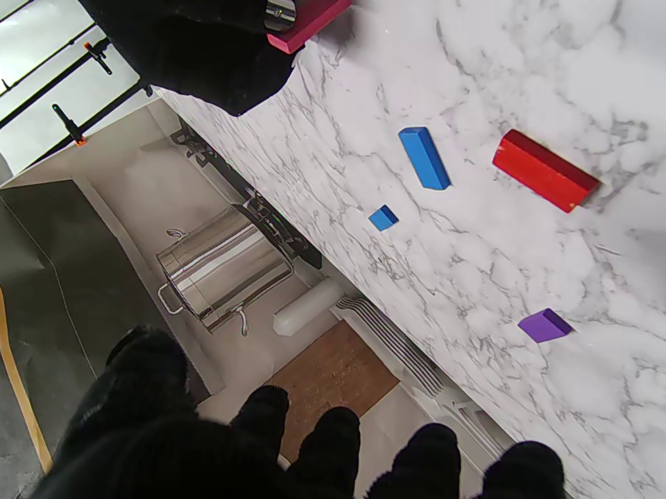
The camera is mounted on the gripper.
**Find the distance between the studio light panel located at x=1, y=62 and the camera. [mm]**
Approx. 3536 millimetres.

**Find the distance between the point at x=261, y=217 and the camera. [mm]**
Approx. 924 millimetres.

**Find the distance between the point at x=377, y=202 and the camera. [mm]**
Approx. 372 millimetres.

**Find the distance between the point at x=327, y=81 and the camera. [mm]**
Approx. 285 millimetres.

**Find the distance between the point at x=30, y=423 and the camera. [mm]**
Approx. 670 millimetres.

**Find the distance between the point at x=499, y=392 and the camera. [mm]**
Approx. 491 millimetres.

